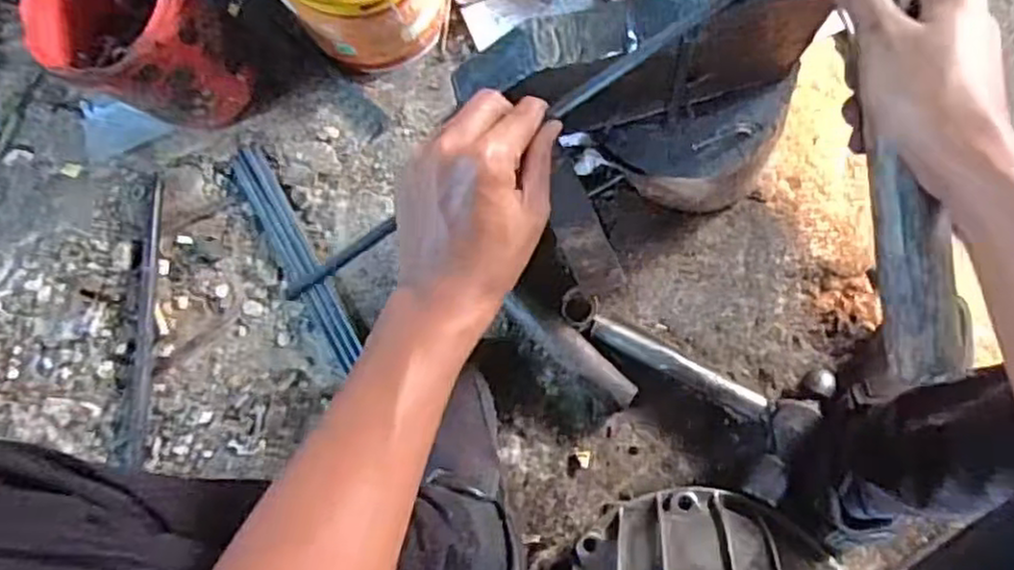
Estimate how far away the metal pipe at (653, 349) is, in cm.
72.8
